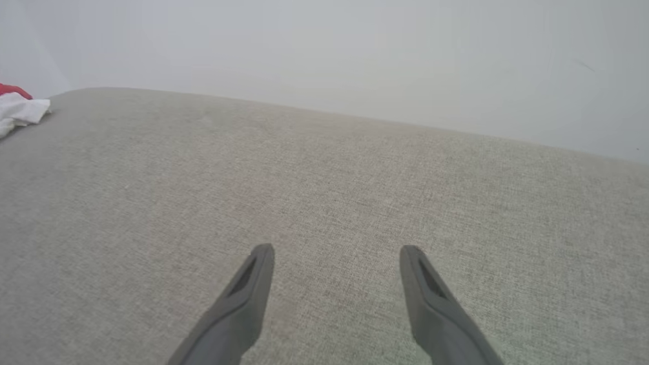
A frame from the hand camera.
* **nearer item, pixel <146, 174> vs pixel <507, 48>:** pixel <146, 174>
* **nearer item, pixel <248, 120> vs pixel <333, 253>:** pixel <333, 253>
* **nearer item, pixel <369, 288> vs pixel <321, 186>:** pixel <369, 288>
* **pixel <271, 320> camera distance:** 0.144 metres
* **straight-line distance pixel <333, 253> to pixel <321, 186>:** 0.059 metres
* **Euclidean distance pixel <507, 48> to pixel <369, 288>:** 0.344 metres
